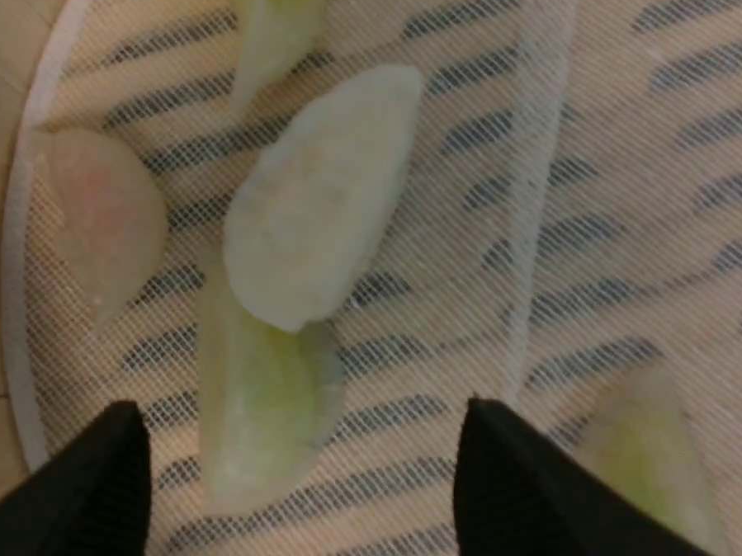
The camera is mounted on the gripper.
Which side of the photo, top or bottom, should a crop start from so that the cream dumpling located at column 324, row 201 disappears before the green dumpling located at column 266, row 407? top
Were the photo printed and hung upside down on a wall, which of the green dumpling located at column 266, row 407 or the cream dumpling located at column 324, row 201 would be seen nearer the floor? the cream dumpling
